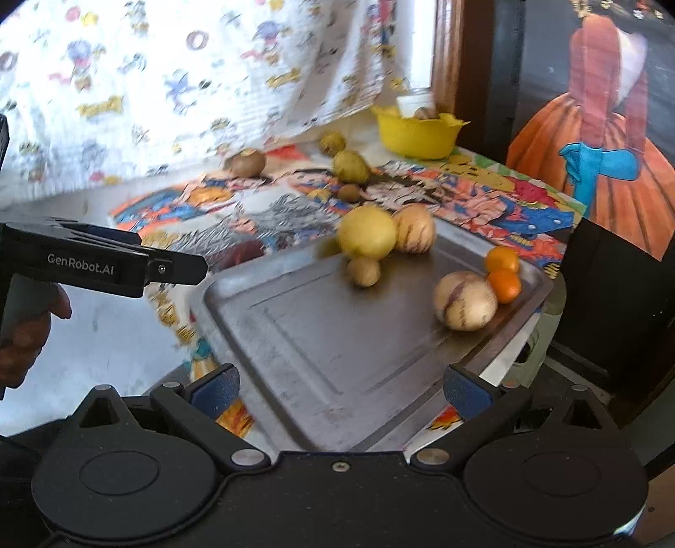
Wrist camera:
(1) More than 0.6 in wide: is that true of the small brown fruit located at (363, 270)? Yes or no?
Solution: yes
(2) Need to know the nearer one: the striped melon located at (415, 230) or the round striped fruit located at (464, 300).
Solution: the round striped fruit
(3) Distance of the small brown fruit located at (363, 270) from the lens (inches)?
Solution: 10.6 in
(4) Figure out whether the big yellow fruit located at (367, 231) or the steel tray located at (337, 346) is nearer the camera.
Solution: the steel tray
